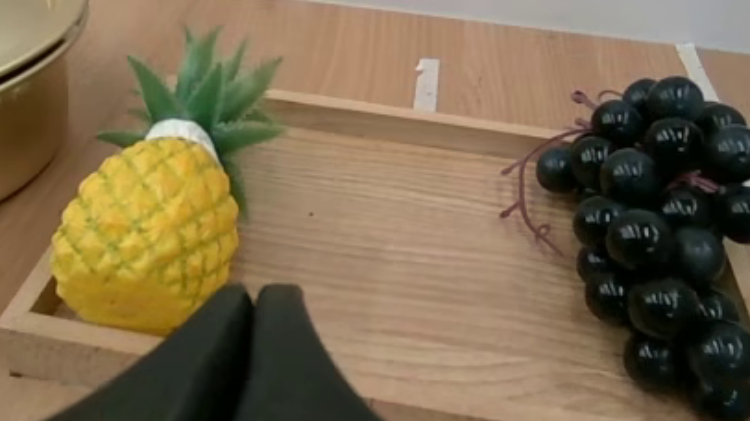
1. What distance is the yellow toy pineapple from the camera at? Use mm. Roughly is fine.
217
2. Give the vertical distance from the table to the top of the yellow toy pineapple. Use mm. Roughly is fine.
68
